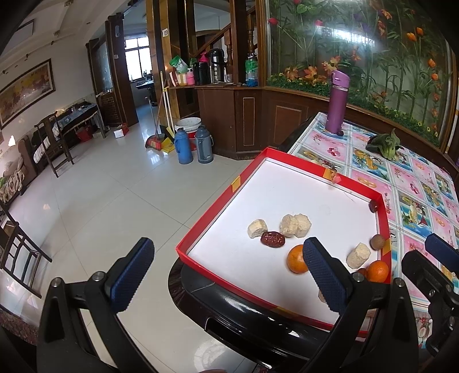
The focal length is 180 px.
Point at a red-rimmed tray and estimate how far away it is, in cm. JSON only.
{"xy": [279, 184], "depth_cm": 29.9}
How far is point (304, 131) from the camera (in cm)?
47.4
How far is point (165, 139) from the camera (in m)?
2.053
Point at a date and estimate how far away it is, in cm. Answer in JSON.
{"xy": [270, 238], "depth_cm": 20.3}
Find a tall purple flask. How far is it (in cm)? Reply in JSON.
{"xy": [340, 81], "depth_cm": 39.1}
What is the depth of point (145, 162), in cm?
183.7
